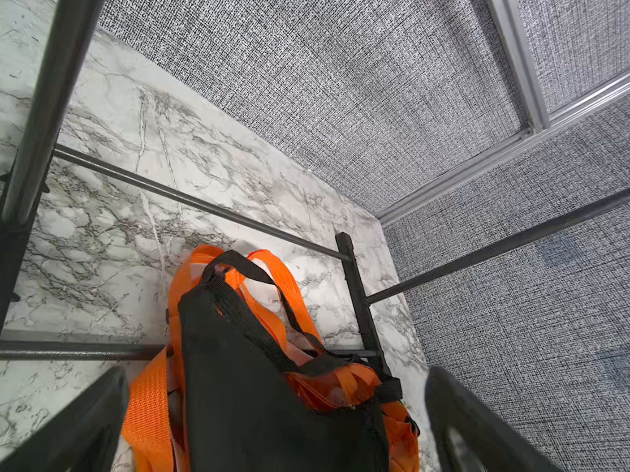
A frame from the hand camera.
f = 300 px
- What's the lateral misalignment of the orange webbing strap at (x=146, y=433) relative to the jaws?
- left 3.7 in
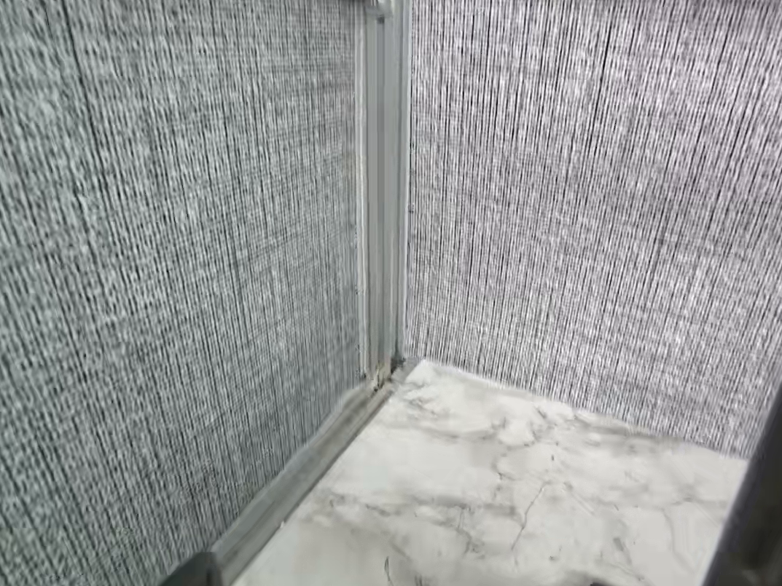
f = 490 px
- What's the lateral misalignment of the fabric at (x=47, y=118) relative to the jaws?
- left 8.0 in
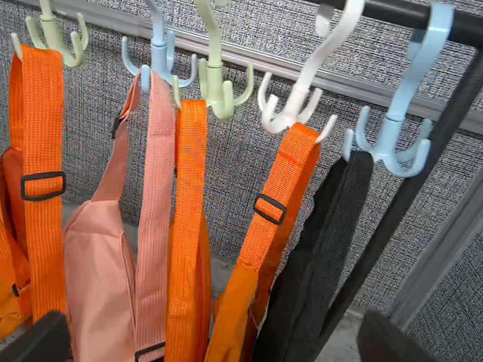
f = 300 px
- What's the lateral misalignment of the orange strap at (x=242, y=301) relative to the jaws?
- right 1.0 in
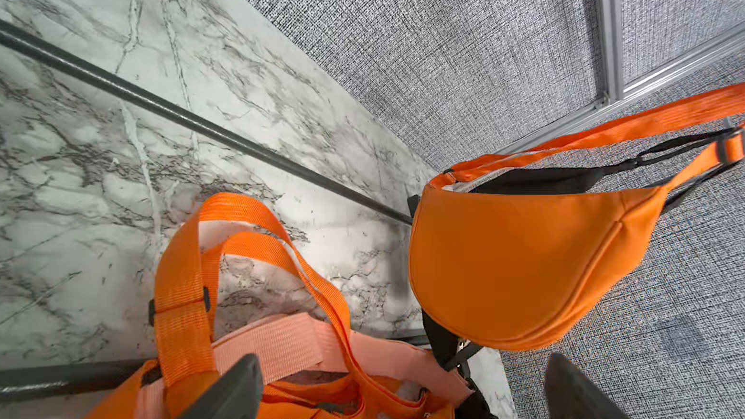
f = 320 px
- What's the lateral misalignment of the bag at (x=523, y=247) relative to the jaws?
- right 4.0 in
